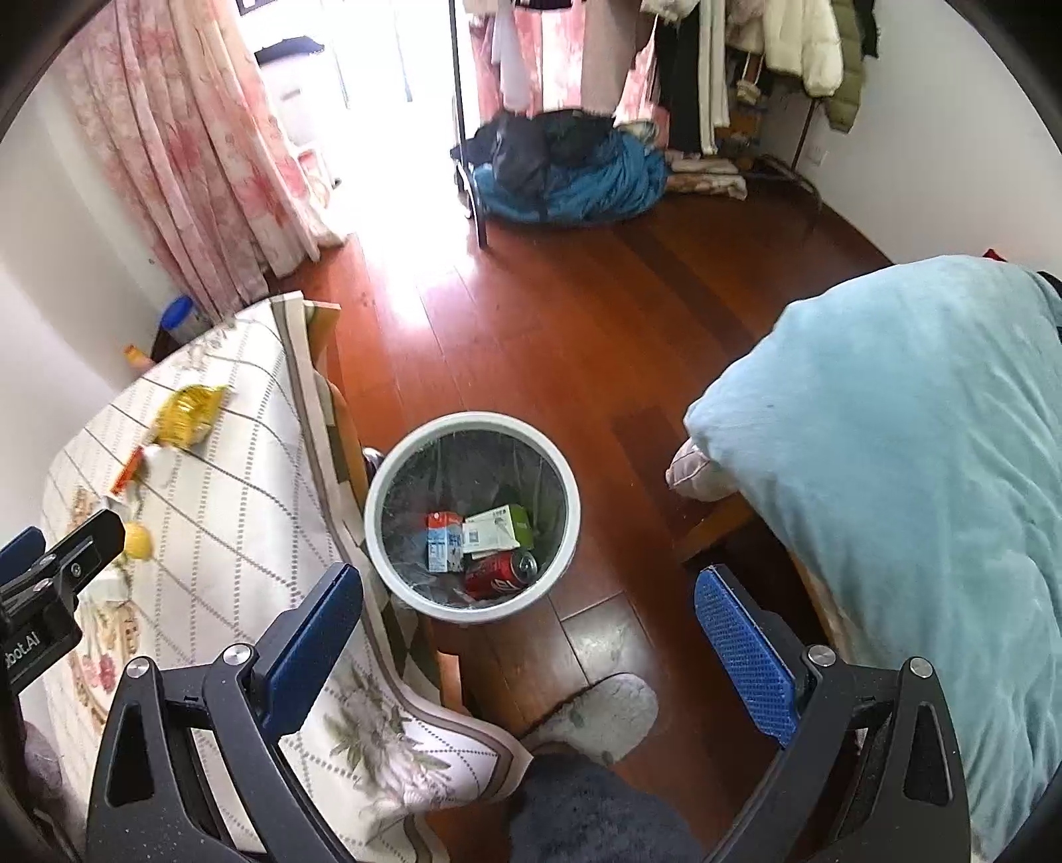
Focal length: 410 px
Input: How wide is the white bin, so I know how far to open the claw (metres)? Round it. Leave out the unit.
Output: 0.25
Input: Any idea how far the white bin @ (563, 478) is from the grey slipper @ (597, 714) (metres)? Round it. Leave out the unit.
Output: 0.35
Input: How far away from the viewer does the red can sit (metres)? Round it. Leave out the unit.
Output: 0.57
Input: How far off is the green-and-white box @ (496, 526) from the blue-and-white carton @ (443, 544) (metres)? Round it. Leave out the unit.
Output: 0.09
